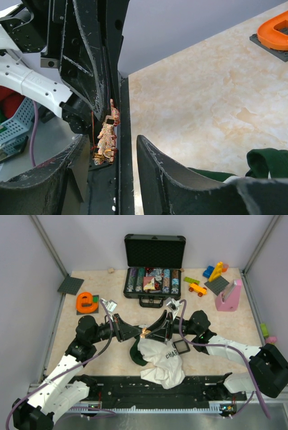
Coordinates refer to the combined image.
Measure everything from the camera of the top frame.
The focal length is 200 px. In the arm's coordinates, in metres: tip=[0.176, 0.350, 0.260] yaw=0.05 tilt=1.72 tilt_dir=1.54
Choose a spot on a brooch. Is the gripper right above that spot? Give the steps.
Brooch: pixel (108, 135)
Going straight down, the gripper lands at: (111, 139)
Gap right in the image ≈ 0.005 m
Gap up in the image ≈ -0.011 m
Image right, in the arm's axes = (cos(yaw), sin(yaw)) = (cos(0.05), sin(0.05)) = (0.999, 0.050)
Image up, in the arm's axes = (-sin(yaw), cos(yaw)) = (-0.050, 0.999)
Move = gap right × image right + gap up × image up = 0.005 × (0.999, 0.050) + (-0.011) × (-0.050, 0.999) = (0.006, -0.011) m
Goal = tip + move = (0.176, 0.350) + (0.006, -0.011) = (0.182, 0.339) m
Length of the move = √(0.006² + (-0.011)²) = 0.013 m
Lined up (within 0.02 m)? 0.013 < 0.02, so yes
